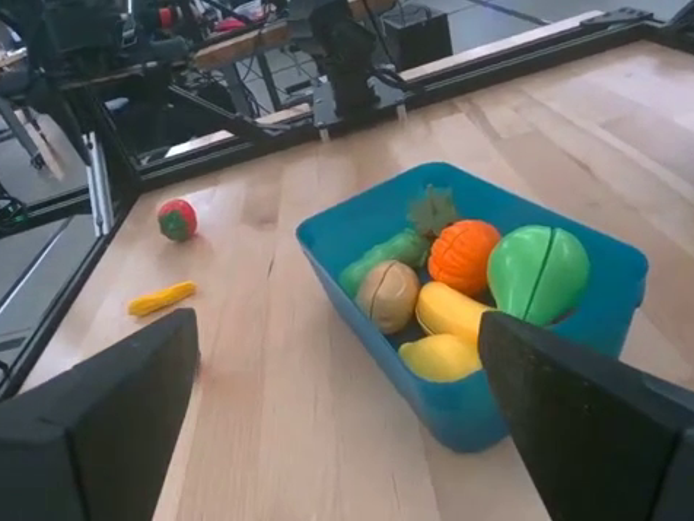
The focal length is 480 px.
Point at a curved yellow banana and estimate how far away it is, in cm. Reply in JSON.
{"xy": [150, 302], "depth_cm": 44.8}
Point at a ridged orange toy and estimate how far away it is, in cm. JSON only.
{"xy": [462, 247], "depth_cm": 30.6}
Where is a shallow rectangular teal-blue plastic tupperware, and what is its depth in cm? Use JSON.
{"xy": [455, 406], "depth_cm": 21.2}
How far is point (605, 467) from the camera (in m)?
0.07
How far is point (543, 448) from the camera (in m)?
0.09
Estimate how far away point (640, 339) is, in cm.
26.8
